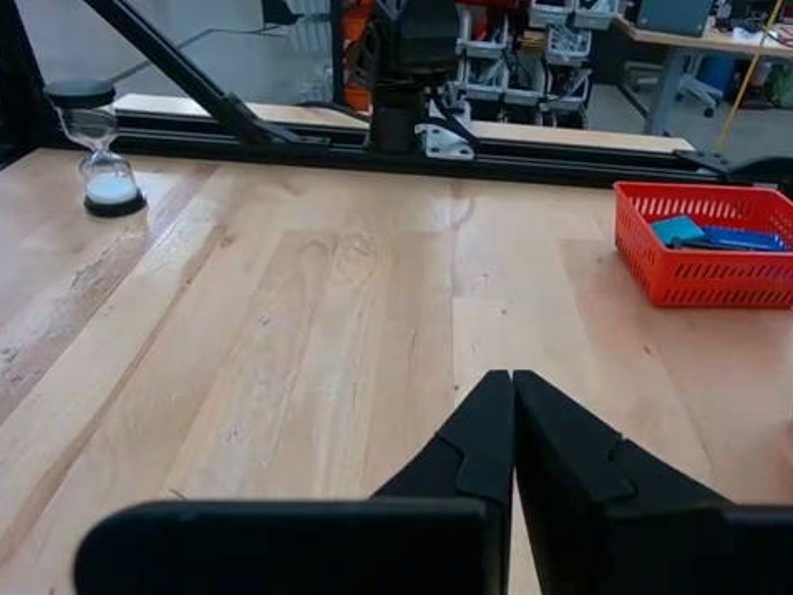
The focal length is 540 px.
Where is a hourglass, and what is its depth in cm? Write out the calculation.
Pixel: (80, 98)
Edges: (76, 80), (114, 216)
Size in the image = sqrt((114 - 76)^2 + (216 - 80)^2) = 141 px
Real size ≈ 10.6 cm
Depth = focal length * real size / size in the image = 540 * 10.6 / 141 = 40.6 cm
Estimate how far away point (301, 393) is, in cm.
30.9
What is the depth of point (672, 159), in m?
0.61
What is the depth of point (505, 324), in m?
0.38
